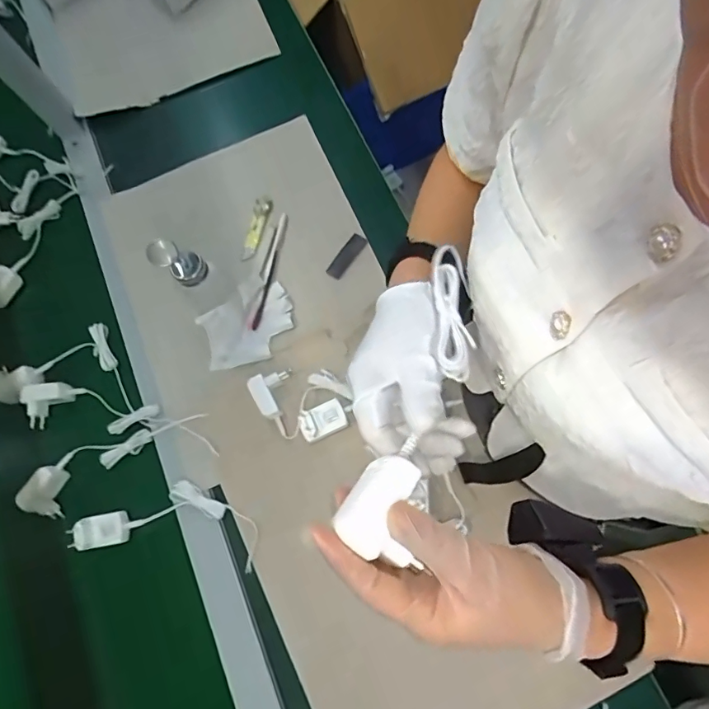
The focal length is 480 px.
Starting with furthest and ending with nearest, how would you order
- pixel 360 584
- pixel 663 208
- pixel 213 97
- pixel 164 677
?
pixel 213 97 → pixel 164 677 → pixel 360 584 → pixel 663 208

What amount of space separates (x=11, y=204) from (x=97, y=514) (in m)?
0.53

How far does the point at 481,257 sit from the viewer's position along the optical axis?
1.081ft

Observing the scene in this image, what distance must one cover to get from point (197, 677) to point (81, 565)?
0.19 meters

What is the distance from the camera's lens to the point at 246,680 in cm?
56.8

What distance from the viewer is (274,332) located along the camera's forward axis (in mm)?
672

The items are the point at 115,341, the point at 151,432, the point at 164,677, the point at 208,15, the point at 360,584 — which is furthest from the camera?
the point at 208,15

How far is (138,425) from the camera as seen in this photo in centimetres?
65.4

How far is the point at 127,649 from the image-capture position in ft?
1.84

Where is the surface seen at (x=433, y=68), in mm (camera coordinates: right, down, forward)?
(165, -598, 1005)

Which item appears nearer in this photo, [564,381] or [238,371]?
[564,381]

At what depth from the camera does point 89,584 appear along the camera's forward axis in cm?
57.7

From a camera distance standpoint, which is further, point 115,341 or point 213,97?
point 213,97

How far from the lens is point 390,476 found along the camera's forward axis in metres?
0.28

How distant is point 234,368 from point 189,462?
0.14 meters

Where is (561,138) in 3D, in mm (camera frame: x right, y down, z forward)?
(112, -117, 260)

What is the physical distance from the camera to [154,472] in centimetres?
63.5

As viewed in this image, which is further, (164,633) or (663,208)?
(164,633)

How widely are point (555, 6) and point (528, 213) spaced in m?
0.10

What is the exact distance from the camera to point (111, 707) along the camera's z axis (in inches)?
20.99

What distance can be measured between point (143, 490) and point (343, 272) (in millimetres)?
401

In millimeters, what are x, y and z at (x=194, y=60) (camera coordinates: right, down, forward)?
(-335, -614, 1005)
